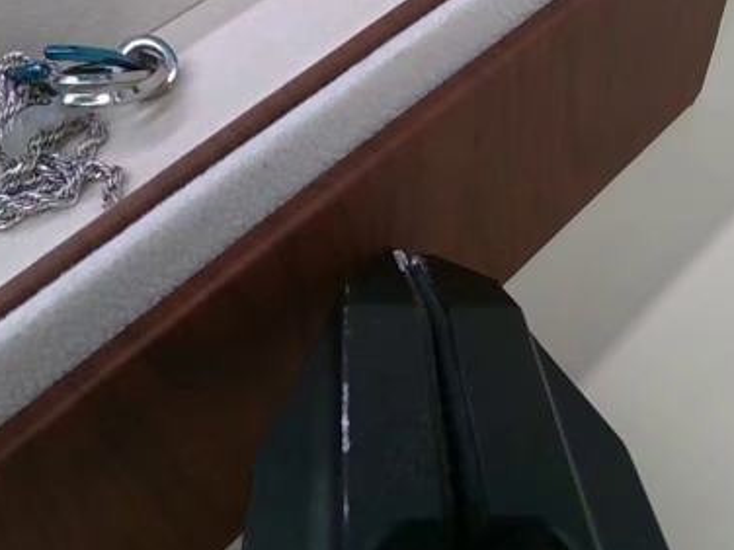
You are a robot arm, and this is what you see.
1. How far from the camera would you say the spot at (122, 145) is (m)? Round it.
Looks like 0.13 m.
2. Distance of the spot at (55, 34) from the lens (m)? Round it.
About 0.13 m from the camera.
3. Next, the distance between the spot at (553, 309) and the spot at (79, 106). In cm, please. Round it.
Approximately 9 cm.
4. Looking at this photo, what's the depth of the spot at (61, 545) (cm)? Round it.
Close to 9 cm.
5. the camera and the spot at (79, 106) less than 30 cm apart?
yes
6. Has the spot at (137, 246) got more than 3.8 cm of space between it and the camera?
yes
